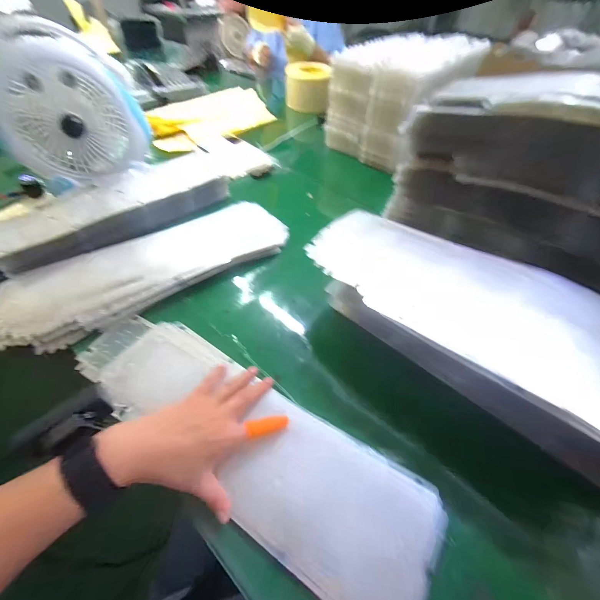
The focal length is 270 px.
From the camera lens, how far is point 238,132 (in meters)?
0.849

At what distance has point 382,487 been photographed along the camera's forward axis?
0.297 m

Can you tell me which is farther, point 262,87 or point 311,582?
point 262,87

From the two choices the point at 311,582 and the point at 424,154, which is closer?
the point at 311,582

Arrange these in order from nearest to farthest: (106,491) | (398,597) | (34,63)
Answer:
(398,597) < (106,491) < (34,63)

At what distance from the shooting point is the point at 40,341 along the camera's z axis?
39.0 centimetres

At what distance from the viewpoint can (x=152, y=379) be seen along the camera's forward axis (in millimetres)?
364

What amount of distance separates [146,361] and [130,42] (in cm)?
213.4

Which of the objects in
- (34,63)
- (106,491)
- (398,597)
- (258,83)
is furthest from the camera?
(258,83)

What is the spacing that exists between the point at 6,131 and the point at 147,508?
0.729 metres

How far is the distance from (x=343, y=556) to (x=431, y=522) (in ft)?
0.314

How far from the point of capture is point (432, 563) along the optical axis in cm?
26.4

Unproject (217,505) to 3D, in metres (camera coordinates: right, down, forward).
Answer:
(-0.083, 0.208, 0.277)

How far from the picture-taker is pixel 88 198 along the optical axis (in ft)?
1.720

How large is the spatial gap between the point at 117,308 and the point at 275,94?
1497 mm

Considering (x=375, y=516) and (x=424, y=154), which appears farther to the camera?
(x=424, y=154)

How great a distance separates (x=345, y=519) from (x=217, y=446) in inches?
5.97

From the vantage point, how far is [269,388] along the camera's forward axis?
0.358 meters

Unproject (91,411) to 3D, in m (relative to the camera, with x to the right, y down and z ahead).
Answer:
(-0.199, 0.106, 0.262)

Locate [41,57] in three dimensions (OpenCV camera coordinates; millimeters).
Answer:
(-505, -473, 535)

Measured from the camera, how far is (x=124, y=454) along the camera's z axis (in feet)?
0.814

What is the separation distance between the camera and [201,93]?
1.081 m

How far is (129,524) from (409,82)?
914 mm
